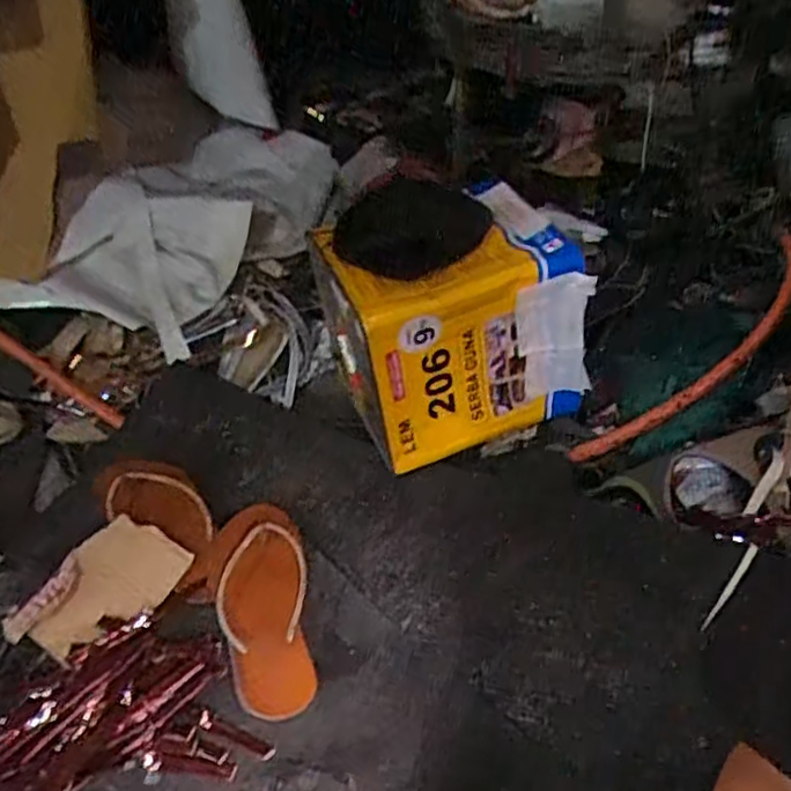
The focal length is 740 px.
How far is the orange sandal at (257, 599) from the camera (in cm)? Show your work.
Opposite edges: (251, 506), (272, 722)
Real span ≈ 21.6 cm
Span in pixels = √((272 − 251)² + (722 − 506)²) = 217 px
Distance from the camera = focal length × real span ÷ span in pixels = 740 × 21.6 ÷ 217 = 73.7 cm
